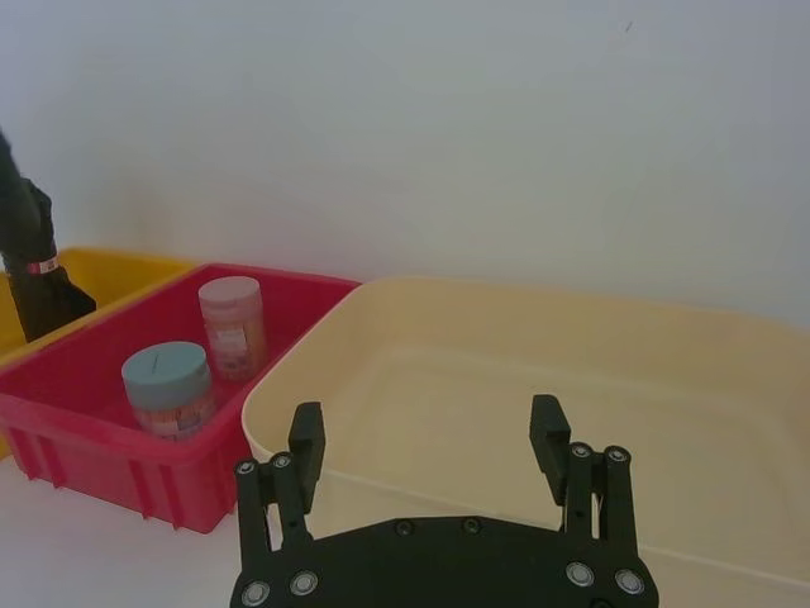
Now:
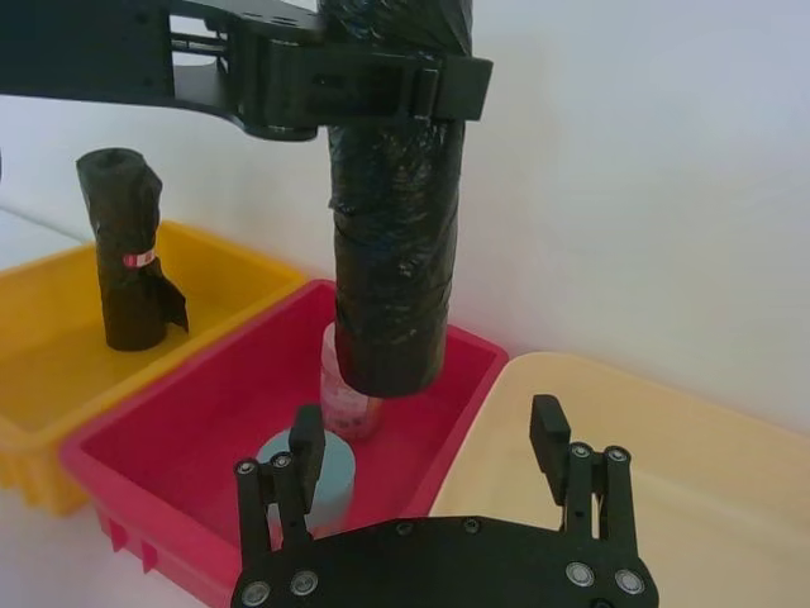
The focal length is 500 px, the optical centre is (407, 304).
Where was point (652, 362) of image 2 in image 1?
[481, 271]
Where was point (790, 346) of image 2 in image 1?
[569, 229]
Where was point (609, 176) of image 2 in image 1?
[401, 126]
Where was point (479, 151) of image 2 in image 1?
[304, 129]
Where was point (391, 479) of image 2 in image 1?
hidden
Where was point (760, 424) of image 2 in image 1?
[562, 296]
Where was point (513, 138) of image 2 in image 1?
[326, 113]
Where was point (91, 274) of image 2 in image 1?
[8, 295]
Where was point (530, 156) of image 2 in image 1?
[342, 124]
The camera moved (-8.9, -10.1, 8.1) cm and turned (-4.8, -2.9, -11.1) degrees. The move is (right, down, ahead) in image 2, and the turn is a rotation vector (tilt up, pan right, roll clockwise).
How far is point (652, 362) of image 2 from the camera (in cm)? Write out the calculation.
Match in image 1: (481, 271)
Lens distortion: small
Without the rotation = (481, 271) rotated by (4.8, 2.9, 11.1) degrees = (517, 246)
Shift in x = 517 − 652 = -135 px
Pixels from centre = 517 − 407 = 110 px
Depth = (focal length × move right − pixels from centre × move ahead) ÷ shift = (500 × (-8.9) − 110 × 8.1) ÷ (-135) = (-4450 − 891) ÷ (-135) = -5341 ÷ (-135) = 39.6 cm
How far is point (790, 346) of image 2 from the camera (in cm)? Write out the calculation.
Match in image 1: (569, 229)
Lens distortion: small
Without the rotation = (569, 229) rotated by (4.8, 2.9, 11.1) degrees = (616, 220)
Shift in x = 616 − 790 = -174 px
Pixels from centre = 616 − 407 = 209 px
Depth = (focal length × move right − pixels from centre × move ahead) ÷ shift = (500 × (-8.9) − 209 × 8.1) ÷ (-174) = (-4450 − 1692.9) ÷ (-174) = -6142.9 ÷ (-174) = 35.3 cm
